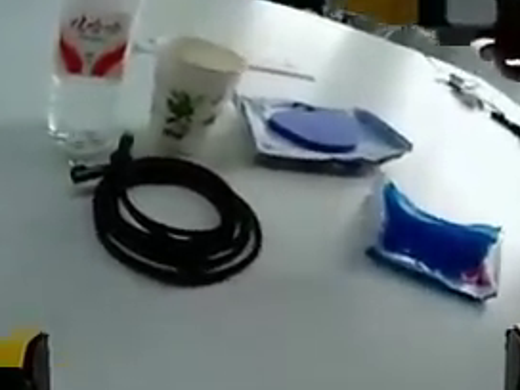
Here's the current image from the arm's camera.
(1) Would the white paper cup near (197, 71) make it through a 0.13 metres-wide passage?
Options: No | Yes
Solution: Yes
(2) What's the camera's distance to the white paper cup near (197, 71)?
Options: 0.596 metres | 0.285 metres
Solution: 0.285 metres
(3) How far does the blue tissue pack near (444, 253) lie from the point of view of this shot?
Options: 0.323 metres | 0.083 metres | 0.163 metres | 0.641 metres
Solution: 0.323 metres
